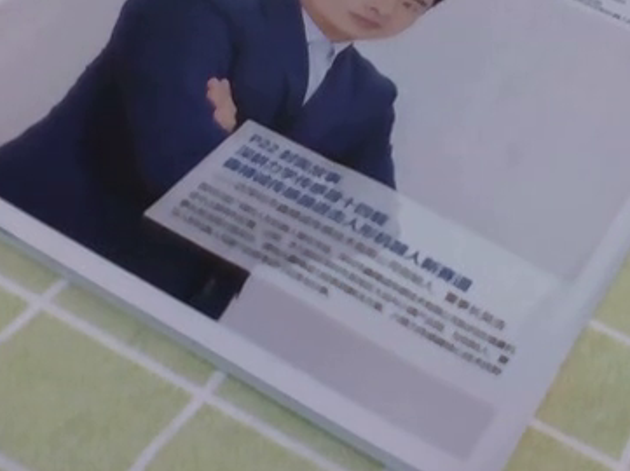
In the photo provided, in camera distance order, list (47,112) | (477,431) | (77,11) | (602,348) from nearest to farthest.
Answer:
(477,431)
(602,348)
(47,112)
(77,11)

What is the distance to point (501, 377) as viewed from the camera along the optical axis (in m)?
0.268

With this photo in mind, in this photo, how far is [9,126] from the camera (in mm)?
305

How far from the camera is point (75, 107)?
0.314 m

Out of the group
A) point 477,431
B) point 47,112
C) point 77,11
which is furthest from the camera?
point 77,11

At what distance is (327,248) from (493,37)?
0.122 metres

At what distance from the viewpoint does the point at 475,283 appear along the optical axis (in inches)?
11.35

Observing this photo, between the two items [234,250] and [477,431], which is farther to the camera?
[234,250]

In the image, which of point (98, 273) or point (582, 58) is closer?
point (98, 273)

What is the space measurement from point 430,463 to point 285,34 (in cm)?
16.4

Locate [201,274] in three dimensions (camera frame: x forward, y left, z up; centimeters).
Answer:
(27.8, 3.0, -1.0)

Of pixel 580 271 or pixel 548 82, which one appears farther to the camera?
pixel 548 82

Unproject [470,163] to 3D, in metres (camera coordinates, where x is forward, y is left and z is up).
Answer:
(0.322, -0.048, 0.022)

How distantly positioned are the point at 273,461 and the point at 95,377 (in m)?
0.048

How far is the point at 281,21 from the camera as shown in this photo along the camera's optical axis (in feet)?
1.168

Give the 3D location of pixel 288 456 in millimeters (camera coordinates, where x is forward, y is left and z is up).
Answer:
(246, 6, -52)

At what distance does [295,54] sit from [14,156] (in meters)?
0.098

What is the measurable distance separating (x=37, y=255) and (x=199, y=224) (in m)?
0.043

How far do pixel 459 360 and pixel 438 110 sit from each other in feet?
0.323

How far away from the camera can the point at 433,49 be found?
35.8 centimetres

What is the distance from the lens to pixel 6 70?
32.1 cm

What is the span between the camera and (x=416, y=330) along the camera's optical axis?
0.275 meters

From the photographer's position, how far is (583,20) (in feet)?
1.257
